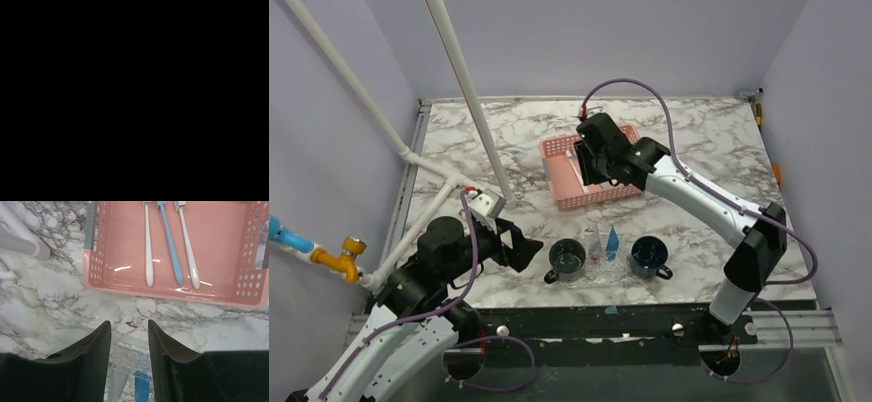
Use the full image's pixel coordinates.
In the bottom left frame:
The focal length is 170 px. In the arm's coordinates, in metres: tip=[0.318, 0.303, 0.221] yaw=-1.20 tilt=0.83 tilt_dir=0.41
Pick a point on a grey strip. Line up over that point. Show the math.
Grey strip: pixel (90, 224)
Where the gripper would land: (137, 308)
Offset right in the picture ≈ -0.068 m
Offset up in the picture ≈ 0.140 m
Picture right, in the arm's axes = (cos(yaw), sin(yaw)) = (cos(-1.20), sin(-1.20)) = (0.362, -0.932)
Picture up, in the arm's axes = (-sin(yaw), cos(yaw)) = (0.932, 0.362)
Move = offset right × picture right + offset up × picture up = -0.068 × (0.362, -0.932) + 0.140 × (0.932, 0.362) = (0.106, 0.114) m
Goal = tip + move = (0.318, 0.303) + (0.106, 0.114) = (0.424, 0.417) m
Length of the move = √(0.106² + 0.114²) = 0.156 m
Lined up to begin with (within 0.02 m)? 0.156 ≥ 0.02, so no
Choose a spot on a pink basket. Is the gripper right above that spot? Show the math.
Pink basket: pixel (126, 281)
Where the gripper would land: (137, 308)
Offset right in the picture ≈ -0.022 m
Offset up in the picture ≈ 0.057 m
Picture right, in the arm's axes = (cos(yaw), sin(yaw)) = (cos(-1.20), sin(-1.20)) = (0.362, -0.932)
Picture up, in the arm's axes = (-sin(yaw), cos(yaw)) = (0.932, 0.362)
Move = offset right × picture right + offset up × picture up = -0.022 × (0.362, -0.932) + 0.057 × (0.932, 0.362) = (0.045, 0.041) m
Goal = tip + move = (0.318, 0.303) + (0.045, 0.041) = (0.363, 0.344) m
Length of the move = √(0.045² + 0.041²) = 0.061 m
Lined up (within 0.02 m)? 0.061 ≥ 0.02, so no
